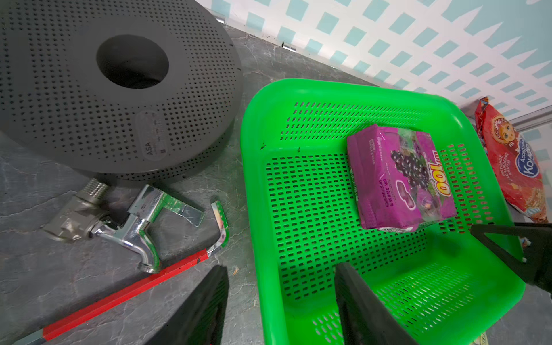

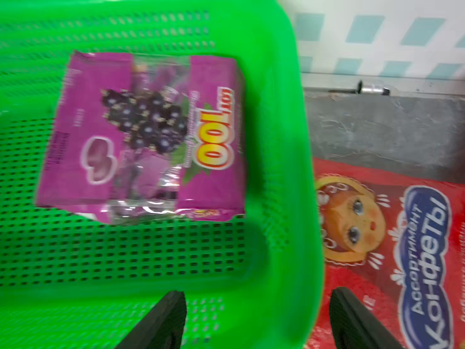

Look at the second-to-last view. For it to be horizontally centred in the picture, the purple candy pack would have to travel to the left.
